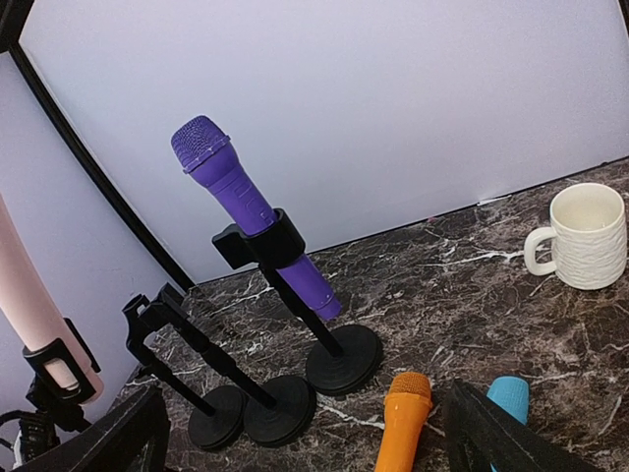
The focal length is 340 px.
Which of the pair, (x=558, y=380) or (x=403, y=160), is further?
(x=403, y=160)

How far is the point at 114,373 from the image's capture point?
722mm

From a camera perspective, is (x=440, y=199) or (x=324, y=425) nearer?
(x=324, y=425)

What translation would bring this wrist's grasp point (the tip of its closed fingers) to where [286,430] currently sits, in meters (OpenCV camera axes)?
(-0.023, 0.182, 0.269)

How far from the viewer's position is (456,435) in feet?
0.273

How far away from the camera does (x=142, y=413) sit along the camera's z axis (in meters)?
0.078

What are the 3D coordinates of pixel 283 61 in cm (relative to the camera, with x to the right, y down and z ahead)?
(-3.7, -29.6, 51.8)

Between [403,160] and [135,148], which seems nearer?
[403,160]

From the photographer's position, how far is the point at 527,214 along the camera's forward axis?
0.440 metres

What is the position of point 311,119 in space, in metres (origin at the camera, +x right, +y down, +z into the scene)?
(0.010, -0.206, 0.570)

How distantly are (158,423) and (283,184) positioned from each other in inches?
24.02

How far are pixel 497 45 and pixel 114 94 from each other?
2.564 feet

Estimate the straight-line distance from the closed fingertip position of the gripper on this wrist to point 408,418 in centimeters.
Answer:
23.7

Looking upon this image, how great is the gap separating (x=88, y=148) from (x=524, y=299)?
102.5 cm

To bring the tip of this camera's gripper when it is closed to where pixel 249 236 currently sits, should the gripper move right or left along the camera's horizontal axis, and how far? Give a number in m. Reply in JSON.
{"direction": "left", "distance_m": 0.050}

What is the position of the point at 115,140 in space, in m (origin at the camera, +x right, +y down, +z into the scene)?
(-0.482, -0.245, 0.739)

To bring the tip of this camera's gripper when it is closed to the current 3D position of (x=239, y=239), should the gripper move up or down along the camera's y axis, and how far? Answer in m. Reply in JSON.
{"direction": "up", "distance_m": 0.049}

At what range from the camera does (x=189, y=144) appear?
0.253 meters

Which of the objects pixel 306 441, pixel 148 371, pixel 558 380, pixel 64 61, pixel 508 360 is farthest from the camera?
pixel 64 61

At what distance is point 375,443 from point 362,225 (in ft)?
1.458

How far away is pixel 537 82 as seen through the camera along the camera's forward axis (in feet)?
1.319

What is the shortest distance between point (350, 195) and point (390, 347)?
1.060 ft

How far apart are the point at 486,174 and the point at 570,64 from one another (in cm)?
24.7

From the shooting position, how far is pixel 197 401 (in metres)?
0.425

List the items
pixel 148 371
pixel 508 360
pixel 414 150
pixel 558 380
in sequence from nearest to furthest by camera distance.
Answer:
pixel 558 380 → pixel 508 360 → pixel 148 371 → pixel 414 150

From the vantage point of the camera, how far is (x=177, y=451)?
16.98 inches

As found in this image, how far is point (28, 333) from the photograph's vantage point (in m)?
0.145
